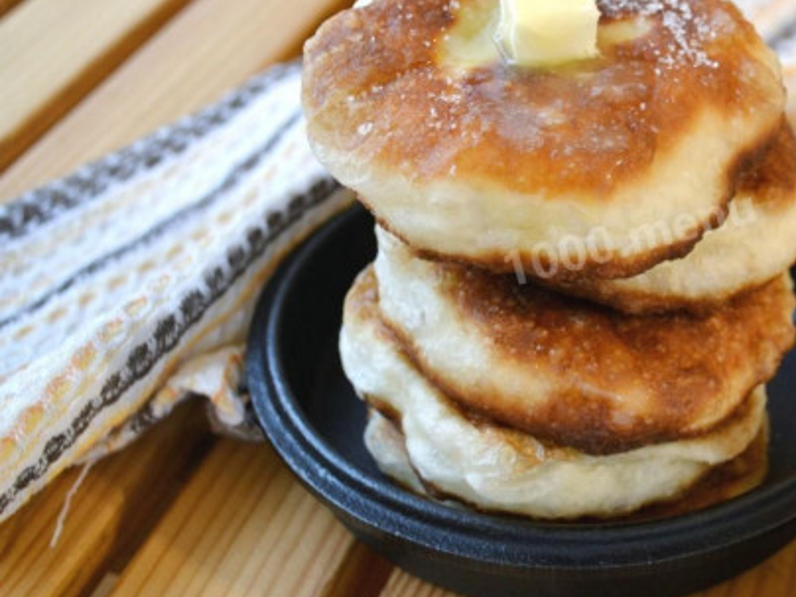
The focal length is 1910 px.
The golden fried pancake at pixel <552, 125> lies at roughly 40.8 centimetres from the camera.
